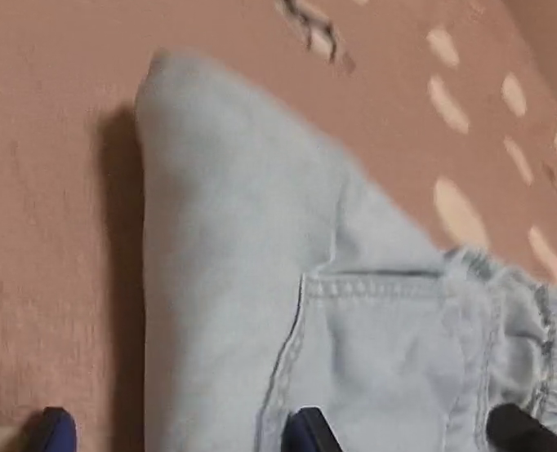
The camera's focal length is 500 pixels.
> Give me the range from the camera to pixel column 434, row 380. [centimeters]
17.8
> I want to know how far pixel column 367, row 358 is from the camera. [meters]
0.160
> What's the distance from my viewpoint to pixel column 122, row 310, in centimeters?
13.5
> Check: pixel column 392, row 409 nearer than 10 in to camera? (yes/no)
yes
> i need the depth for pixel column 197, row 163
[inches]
5.6
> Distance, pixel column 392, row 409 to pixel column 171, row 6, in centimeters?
21.7
